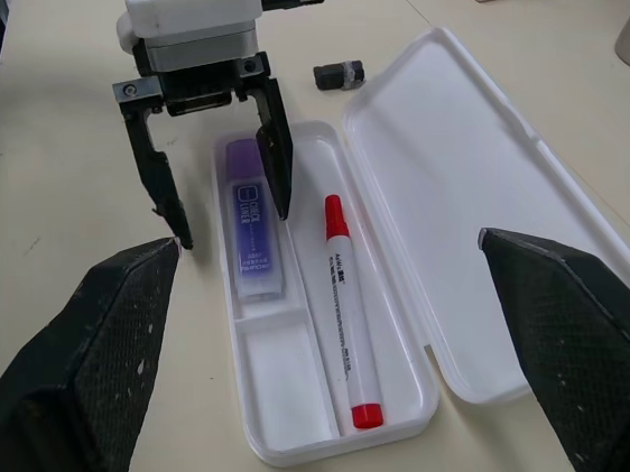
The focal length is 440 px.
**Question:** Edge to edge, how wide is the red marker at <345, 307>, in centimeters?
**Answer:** I'd say 1.5 cm.

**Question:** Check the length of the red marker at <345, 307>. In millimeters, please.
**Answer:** I make the red marker at <345, 307> about 135 mm.

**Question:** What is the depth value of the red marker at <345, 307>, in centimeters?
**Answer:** Roughly 24.5 cm.

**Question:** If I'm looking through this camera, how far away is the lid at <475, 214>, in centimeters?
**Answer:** Approximately 21.8 cm.

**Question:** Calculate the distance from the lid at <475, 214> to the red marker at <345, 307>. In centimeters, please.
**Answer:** ~8.5 cm

